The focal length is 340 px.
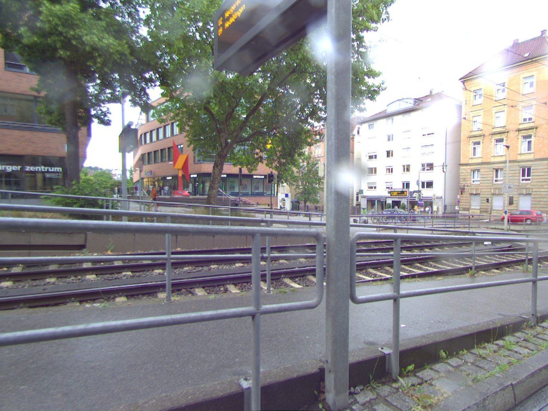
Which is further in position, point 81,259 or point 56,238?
point 56,238

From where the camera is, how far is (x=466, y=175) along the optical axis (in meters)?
47.8

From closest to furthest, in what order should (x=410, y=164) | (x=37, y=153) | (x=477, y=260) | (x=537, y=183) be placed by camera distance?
1. (x=477, y=260)
2. (x=37, y=153)
3. (x=537, y=183)
4. (x=410, y=164)

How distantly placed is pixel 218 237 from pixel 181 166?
2743 centimetres

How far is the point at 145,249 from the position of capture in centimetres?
975

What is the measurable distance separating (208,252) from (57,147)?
19198 millimetres

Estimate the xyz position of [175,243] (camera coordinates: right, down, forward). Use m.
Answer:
(-3.02, 1.11, 10.60)

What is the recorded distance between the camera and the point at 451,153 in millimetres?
52917

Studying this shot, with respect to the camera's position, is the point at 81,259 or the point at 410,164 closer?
the point at 81,259

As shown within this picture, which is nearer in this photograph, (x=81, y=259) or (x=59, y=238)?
(x=81, y=259)

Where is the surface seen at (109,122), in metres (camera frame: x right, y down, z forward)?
(-8.61, -4.18, 18.19)

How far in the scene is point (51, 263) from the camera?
313 inches

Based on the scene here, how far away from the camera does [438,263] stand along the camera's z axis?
9.61 metres

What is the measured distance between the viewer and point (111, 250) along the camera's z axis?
9613 mm

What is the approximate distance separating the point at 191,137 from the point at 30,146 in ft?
33.2

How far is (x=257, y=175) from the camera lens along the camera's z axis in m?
48.0

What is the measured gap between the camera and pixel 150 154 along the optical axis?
54.2m

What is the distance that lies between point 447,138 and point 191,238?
52278 mm

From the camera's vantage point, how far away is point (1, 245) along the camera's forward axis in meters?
8.63

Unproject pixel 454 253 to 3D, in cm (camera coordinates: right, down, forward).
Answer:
(614, 158, 1117)

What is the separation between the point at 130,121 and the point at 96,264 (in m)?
4.10

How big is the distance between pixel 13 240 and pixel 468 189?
5206cm

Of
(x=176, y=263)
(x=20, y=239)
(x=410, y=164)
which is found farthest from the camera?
(x=410, y=164)
